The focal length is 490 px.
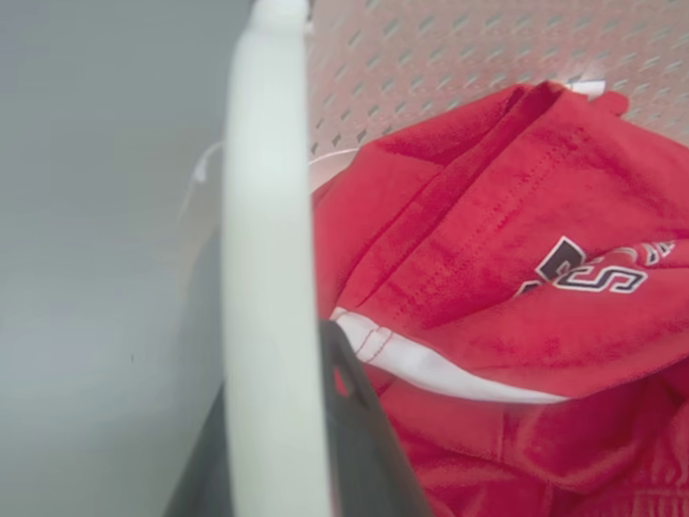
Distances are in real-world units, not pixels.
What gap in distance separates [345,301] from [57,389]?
0.395 ft

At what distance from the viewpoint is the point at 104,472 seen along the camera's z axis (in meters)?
0.184

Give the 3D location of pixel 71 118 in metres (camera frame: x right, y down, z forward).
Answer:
(-0.114, -0.059, 0.199)

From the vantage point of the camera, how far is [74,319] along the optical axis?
18.9cm

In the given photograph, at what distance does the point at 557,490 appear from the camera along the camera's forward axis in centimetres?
17.4

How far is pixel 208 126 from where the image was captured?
0.718 feet

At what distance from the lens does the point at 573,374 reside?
0.535 ft

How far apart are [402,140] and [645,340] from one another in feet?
0.380

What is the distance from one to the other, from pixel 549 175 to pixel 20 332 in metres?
0.210

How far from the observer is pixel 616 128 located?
0.182 m

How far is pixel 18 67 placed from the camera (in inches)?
7.64

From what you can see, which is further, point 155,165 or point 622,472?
point 155,165

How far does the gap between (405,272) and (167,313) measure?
0.331 feet

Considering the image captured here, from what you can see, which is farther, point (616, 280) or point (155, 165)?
point (155, 165)

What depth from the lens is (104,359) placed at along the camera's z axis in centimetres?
19.0

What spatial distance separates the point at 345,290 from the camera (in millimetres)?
185

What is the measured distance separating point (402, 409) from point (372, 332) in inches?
1.33

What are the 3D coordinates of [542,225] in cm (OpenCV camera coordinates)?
(7.2, -1.2, 18.6)

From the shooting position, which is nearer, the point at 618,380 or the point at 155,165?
the point at 618,380

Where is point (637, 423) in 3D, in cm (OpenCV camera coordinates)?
(9.8, 5.5, 16.4)

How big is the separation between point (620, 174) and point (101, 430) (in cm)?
22.1
